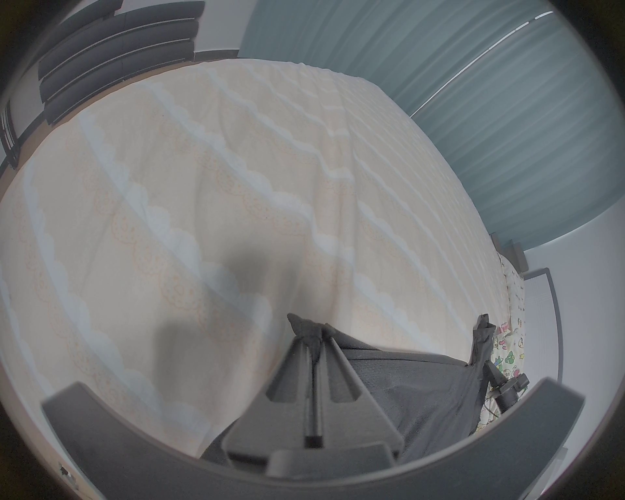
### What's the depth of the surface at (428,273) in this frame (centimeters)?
Estimated at 19.7 centimeters.

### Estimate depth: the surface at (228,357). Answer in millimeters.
I'd estimate 77 millimeters.

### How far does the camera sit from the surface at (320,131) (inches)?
That's 7.3 inches.

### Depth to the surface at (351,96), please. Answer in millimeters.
334 millimeters or so.

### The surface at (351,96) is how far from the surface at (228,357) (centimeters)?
About 54.2 centimeters apart.

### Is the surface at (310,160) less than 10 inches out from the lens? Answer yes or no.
Yes

